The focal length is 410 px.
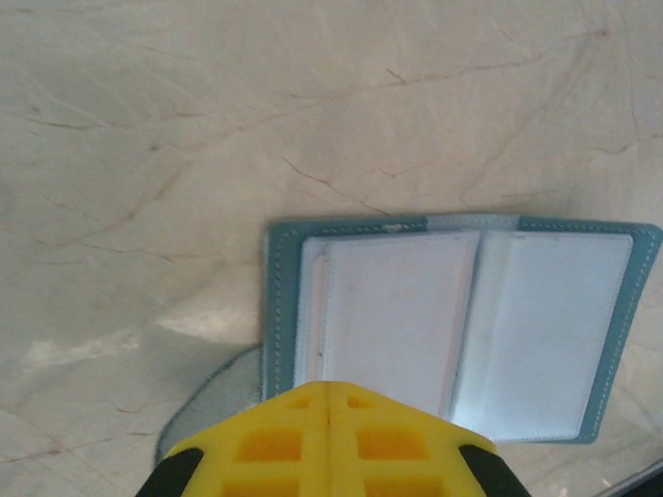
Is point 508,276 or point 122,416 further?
point 508,276

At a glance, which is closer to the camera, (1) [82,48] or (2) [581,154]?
(1) [82,48]

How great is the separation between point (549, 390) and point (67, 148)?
0.638 ft

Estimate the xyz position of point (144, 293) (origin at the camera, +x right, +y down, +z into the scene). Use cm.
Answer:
(-5.0, 1.2, 11.1)

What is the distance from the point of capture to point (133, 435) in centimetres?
12.2

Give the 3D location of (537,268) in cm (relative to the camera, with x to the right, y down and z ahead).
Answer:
(8.0, 0.7, 15.3)

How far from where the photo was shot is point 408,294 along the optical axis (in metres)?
0.140

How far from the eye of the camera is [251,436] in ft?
0.231

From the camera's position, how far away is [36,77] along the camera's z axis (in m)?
0.088

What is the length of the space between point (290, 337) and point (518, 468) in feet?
0.598

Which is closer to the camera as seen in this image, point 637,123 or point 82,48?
point 82,48

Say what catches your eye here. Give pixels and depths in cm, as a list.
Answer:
- table (155,155): 10.3 cm
- card holder (544,331): 16.3 cm

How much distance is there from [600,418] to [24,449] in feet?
0.712

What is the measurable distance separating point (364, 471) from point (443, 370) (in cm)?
10.9

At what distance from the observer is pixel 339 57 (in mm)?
116

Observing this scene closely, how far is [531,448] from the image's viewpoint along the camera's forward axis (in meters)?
0.227

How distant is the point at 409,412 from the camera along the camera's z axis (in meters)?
0.074

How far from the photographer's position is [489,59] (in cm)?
13.8
